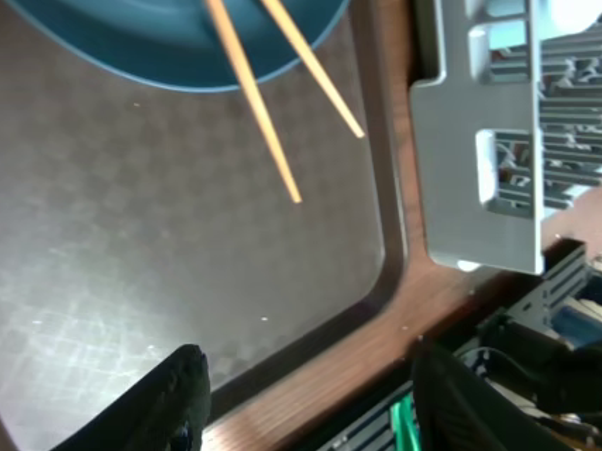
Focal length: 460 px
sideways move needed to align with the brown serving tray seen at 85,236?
11.6 cm left
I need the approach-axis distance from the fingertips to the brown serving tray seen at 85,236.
13.8 cm
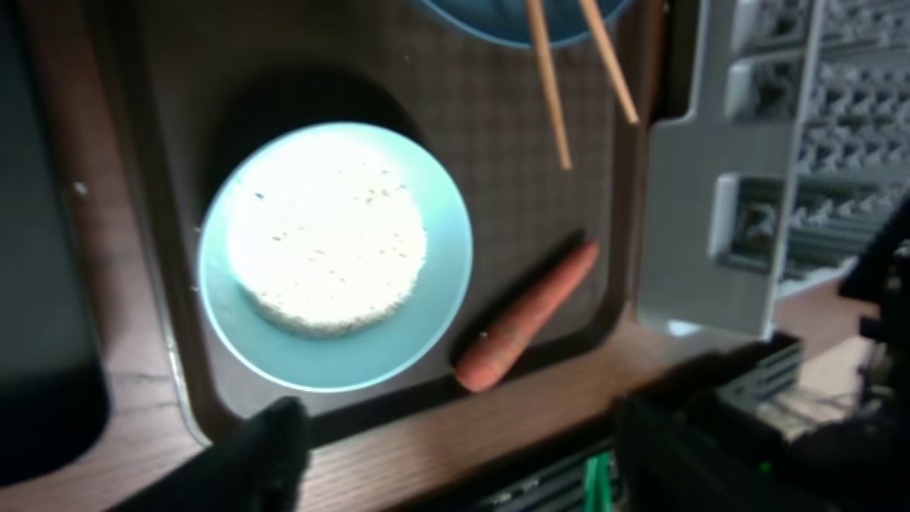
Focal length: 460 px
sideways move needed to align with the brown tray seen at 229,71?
10.1 cm left
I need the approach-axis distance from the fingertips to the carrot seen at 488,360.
15.5 cm
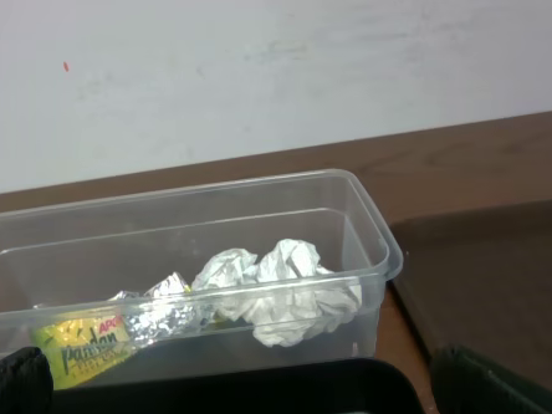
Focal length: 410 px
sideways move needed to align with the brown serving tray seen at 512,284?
22.1 cm right
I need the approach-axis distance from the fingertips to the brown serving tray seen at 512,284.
19.8 cm
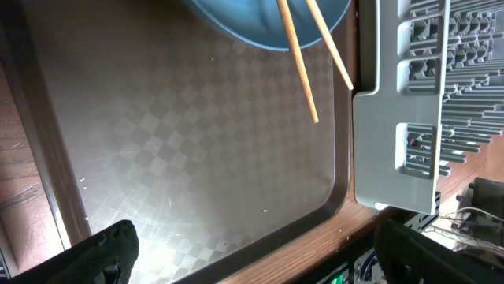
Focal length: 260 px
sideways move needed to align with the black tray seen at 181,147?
6.0 cm left
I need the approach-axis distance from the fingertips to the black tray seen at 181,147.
11.9 cm
